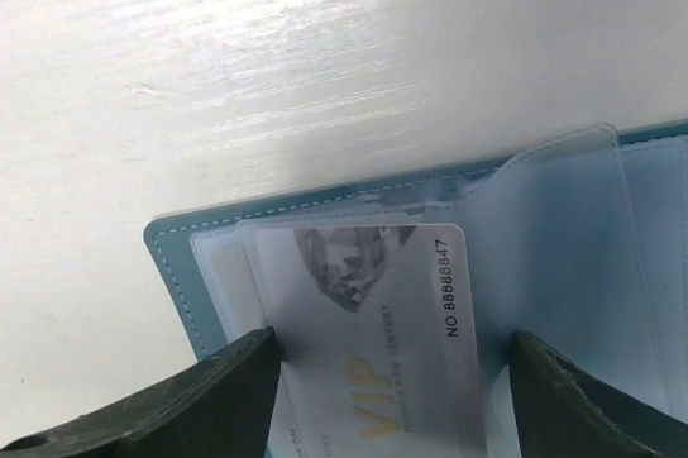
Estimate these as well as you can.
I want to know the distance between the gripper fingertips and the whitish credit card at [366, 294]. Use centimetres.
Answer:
2.4 centimetres
